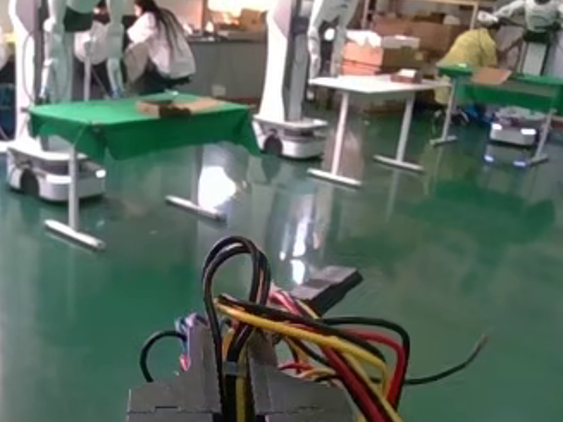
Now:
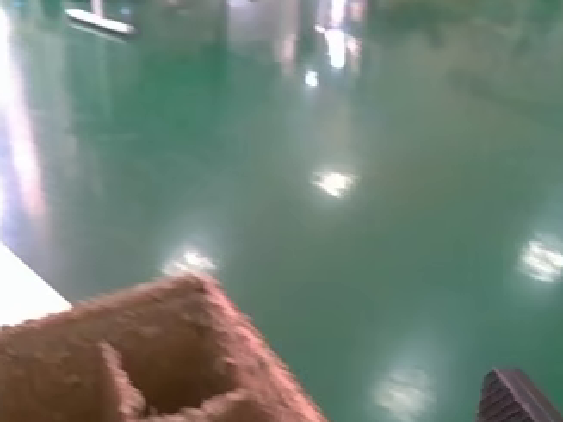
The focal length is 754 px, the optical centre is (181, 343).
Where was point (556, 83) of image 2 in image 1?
[501, 328]
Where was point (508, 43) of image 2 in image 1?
[455, 286]
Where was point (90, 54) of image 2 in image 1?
[61, 262]
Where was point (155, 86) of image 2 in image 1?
[119, 300]
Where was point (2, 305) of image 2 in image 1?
out of view
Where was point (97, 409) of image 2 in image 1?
out of view
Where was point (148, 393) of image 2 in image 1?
out of view
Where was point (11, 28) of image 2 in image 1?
out of view
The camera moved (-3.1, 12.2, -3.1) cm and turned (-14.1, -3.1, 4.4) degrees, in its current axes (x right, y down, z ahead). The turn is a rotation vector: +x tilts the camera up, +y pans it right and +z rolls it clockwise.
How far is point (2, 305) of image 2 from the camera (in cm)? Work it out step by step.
Same point in image 1: out of view, so can't triangulate
Depth ≈ 103.0 cm
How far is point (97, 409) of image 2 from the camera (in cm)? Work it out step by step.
Same point in image 1: out of view, so can't triangulate
Depth ≈ 60.5 cm
